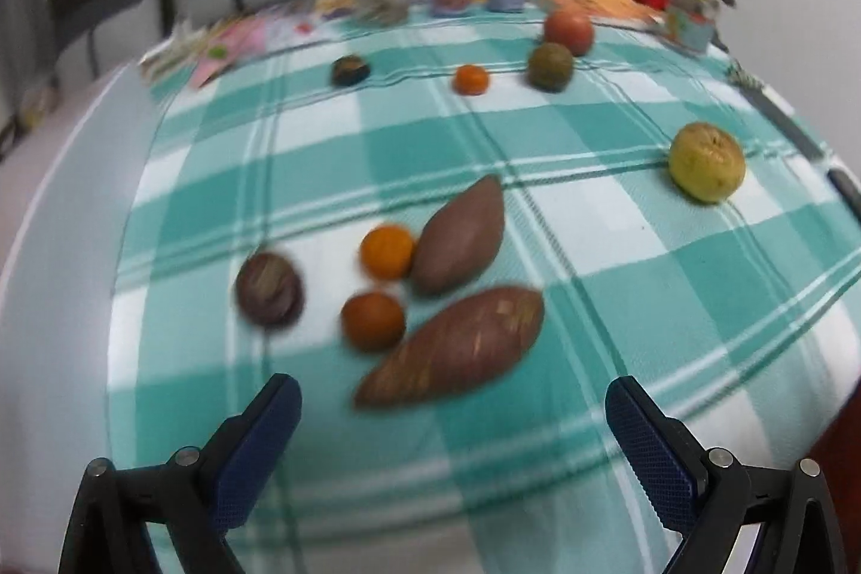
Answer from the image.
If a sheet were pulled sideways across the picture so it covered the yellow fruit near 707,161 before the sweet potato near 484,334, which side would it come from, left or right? right
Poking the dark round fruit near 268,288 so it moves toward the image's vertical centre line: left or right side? left
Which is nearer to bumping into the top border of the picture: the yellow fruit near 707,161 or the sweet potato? the yellow fruit
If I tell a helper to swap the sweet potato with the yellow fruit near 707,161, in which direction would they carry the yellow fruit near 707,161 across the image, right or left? left
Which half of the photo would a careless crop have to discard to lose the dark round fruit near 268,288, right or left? left
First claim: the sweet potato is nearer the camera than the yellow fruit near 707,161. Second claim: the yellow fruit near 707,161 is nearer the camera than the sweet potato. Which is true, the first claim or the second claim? the first claim
